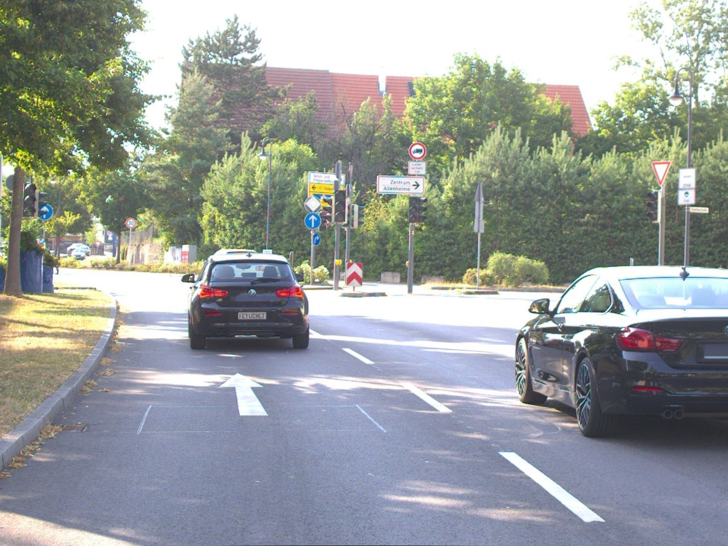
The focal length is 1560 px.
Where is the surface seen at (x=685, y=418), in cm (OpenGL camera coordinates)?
(236, -106, -1149)

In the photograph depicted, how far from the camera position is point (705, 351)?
37.9 feet

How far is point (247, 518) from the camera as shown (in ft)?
29.1

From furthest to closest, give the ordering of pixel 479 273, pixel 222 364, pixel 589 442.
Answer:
pixel 479 273 > pixel 222 364 > pixel 589 442

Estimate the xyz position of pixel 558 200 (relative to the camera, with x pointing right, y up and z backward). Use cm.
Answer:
(876, 323, -7043)

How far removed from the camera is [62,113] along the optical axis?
819 inches

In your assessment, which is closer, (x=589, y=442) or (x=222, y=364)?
(x=589, y=442)

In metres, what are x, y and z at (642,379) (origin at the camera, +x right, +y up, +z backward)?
(2.06, -0.78, -11.56)

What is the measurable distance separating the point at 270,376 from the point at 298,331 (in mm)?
3780

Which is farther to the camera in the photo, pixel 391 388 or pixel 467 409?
pixel 391 388

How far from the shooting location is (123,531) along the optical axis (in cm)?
842

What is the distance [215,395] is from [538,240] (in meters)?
56.0

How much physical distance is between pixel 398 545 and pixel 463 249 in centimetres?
6458

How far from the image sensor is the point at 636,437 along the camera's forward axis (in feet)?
39.7

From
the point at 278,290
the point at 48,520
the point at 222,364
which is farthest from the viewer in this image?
the point at 278,290

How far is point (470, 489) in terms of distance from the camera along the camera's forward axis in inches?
396

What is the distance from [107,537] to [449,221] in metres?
65.4

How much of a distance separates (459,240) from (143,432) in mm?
60207

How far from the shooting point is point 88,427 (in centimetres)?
1320

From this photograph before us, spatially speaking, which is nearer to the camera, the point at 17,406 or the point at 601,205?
the point at 17,406

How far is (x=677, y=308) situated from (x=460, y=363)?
29.2 feet

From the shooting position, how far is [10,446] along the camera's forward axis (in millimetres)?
11021

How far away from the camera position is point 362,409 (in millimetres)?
14827
